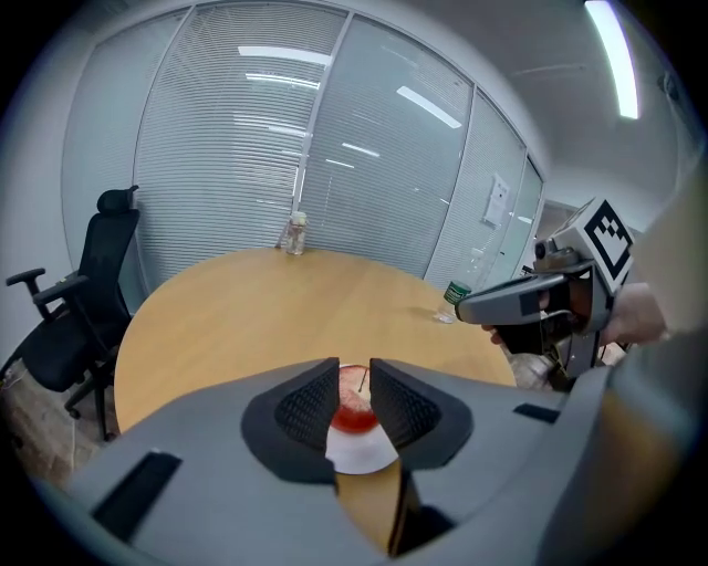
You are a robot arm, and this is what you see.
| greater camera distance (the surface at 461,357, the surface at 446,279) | surface at 446,279 |
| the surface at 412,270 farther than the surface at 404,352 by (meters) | 0.979 |
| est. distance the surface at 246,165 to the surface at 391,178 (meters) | 0.820 |
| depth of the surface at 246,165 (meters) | 0.655 |
